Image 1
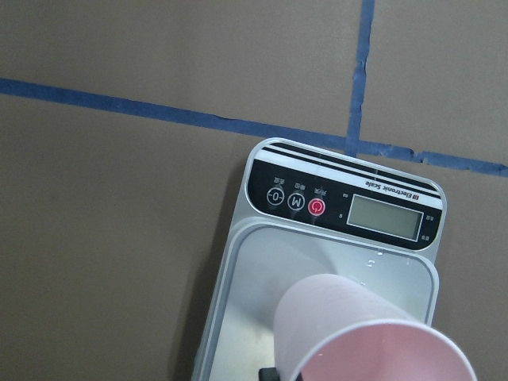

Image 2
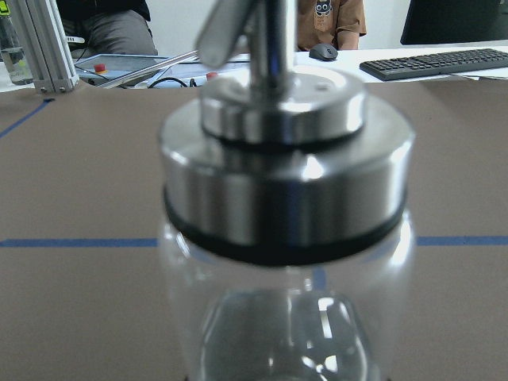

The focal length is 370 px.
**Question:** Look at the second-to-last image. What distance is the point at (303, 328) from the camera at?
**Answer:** approx. 6.9 inches

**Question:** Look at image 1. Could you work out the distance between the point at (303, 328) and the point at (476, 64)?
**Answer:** approx. 10.0 inches

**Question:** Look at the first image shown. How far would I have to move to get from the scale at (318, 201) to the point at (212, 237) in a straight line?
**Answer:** approx. 3.0 inches

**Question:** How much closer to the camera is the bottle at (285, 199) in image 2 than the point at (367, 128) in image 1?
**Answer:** 4.6 inches

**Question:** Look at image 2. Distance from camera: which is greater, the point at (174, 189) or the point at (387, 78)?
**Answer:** the point at (387, 78)

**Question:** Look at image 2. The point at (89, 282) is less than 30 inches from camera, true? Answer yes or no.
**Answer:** yes

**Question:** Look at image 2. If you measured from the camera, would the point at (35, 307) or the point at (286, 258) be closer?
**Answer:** the point at (286, 258)

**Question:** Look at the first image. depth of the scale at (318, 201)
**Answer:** approx. 9.8 inches

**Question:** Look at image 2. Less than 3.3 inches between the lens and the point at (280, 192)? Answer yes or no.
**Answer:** no

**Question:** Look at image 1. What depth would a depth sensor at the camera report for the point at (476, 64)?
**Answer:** approx. 11.4 inches

